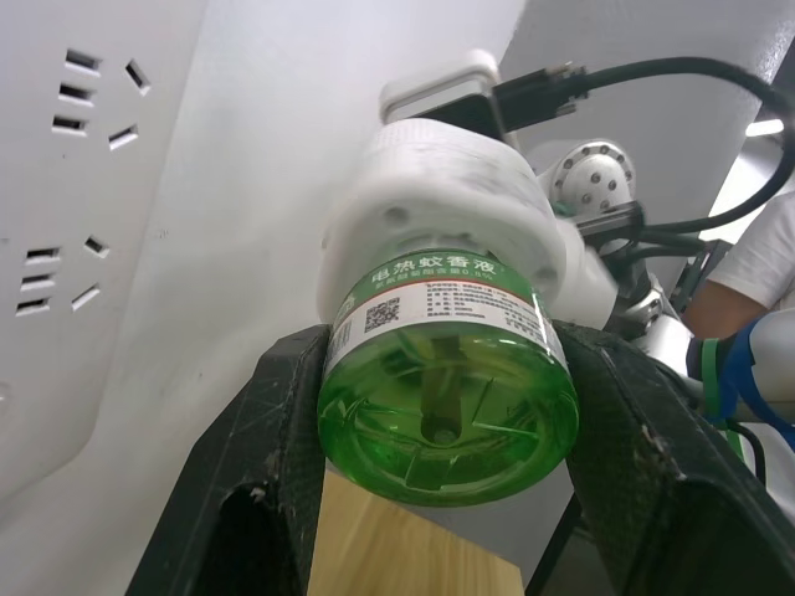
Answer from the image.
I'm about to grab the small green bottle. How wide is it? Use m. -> 0.04
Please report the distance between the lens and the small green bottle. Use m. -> 0.08
